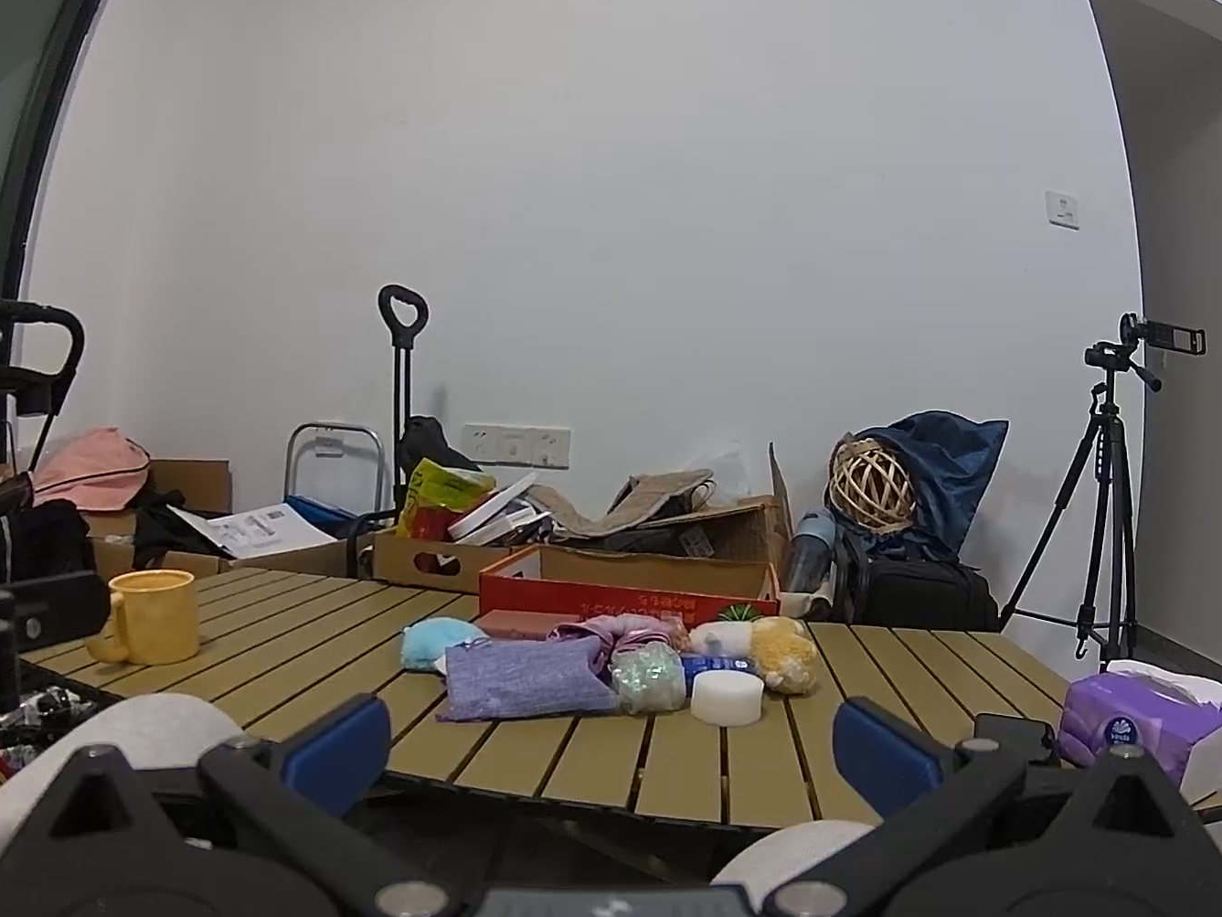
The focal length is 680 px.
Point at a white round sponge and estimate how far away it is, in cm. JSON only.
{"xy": [726, 696], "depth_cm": 53.6}
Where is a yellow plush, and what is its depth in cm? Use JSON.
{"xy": [786, 658], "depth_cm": 60.1}
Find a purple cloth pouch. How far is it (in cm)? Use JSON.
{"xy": [497, 679], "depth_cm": 54.0}
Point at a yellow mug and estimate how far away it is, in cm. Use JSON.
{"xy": [152, 625], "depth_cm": 54.3}
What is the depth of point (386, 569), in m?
0.971
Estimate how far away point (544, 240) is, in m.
1.483
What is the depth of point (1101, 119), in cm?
117.9
